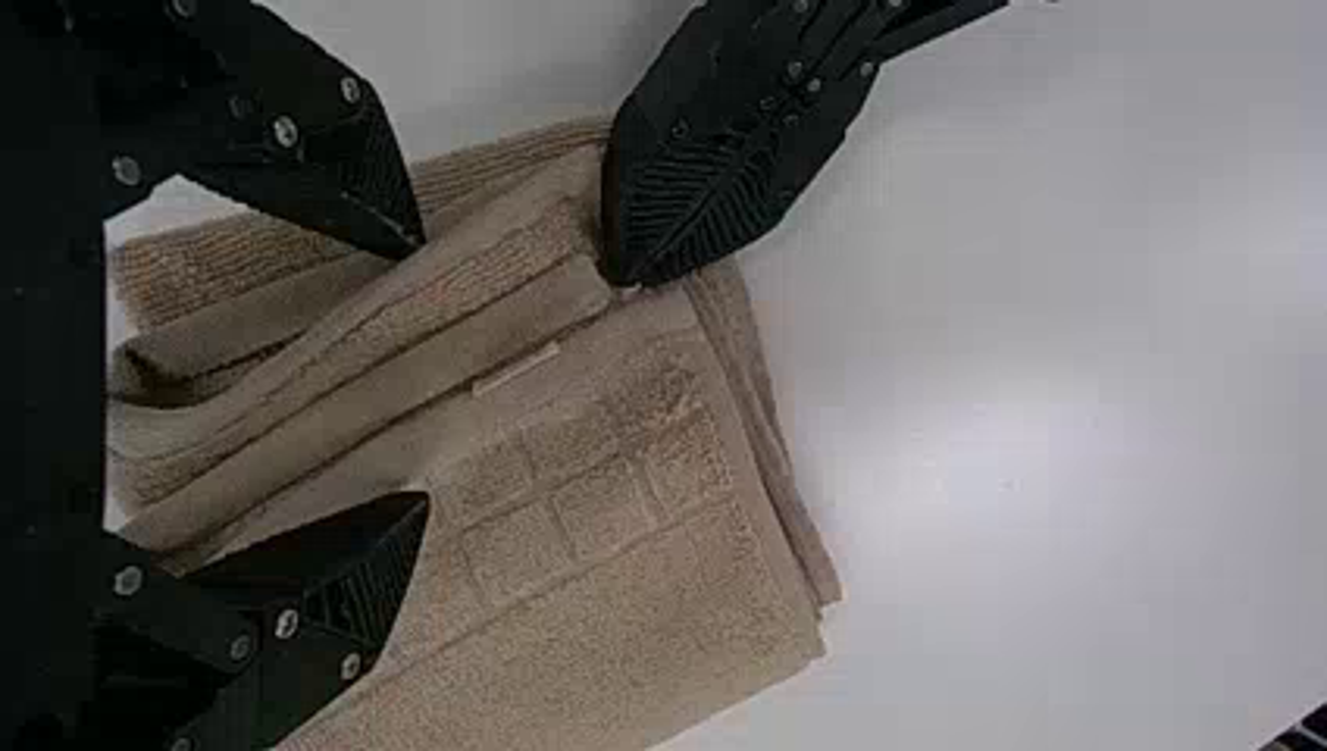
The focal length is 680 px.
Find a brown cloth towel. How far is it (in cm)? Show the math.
Location: (333, 377)
Edge pixels: (167, 555), (768, 390)
Size in the image = √((768 - 167)² + (555 - 390)²) = 623 px
Real size ≈ 19.1 cm
Distance from the camera = focal length · real size / size in the image = 680 · 19.1 / 623 = 20.8 cm
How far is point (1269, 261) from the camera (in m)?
0.32
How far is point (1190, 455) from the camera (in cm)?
33.9
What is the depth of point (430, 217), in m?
0.20
